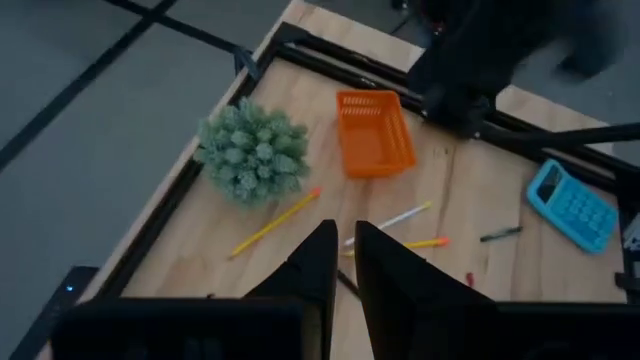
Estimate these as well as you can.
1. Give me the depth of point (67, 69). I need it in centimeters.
148.8 centimeters
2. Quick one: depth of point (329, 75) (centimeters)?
63.3 centimeters
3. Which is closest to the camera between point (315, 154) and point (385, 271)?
point (385, 271)
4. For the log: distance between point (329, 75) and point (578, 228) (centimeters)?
52.3 centimeters
